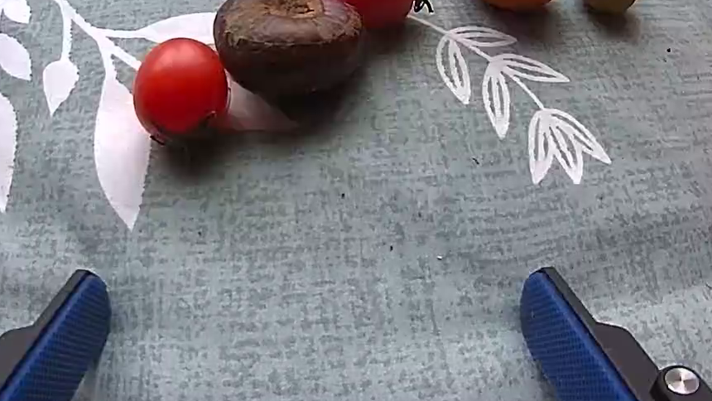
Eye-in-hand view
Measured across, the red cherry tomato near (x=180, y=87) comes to 1.0 inches.
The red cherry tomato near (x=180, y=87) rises 0.9 inches from the tabletop.
